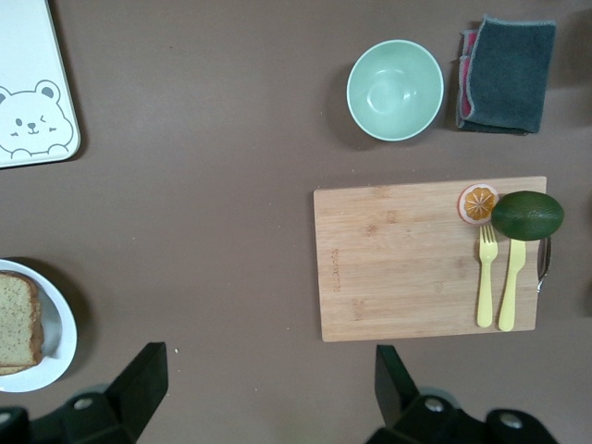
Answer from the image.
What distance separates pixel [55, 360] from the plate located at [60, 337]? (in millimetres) My estimate is 38 millimetres.
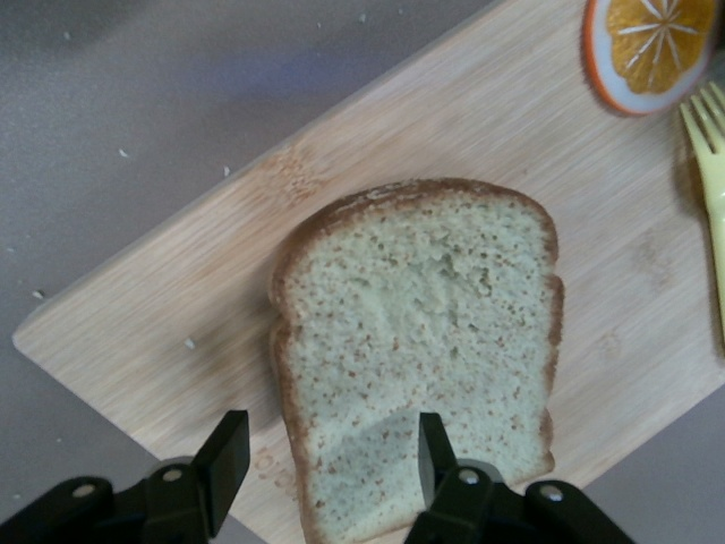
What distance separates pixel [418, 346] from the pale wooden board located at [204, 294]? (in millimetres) My estimate is 73 millimetres.
